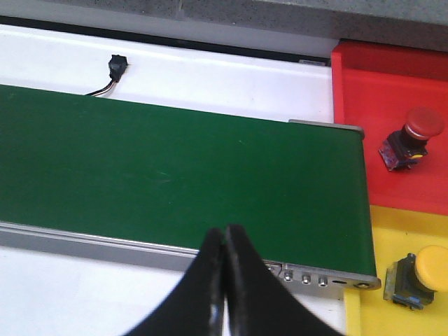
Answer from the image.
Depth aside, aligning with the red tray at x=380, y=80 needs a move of nine inches to the right and zero inches up.
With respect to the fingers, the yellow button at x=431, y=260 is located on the right.
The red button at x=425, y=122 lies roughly twelve inches from the fingertips.
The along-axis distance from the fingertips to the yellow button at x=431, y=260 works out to five inches.
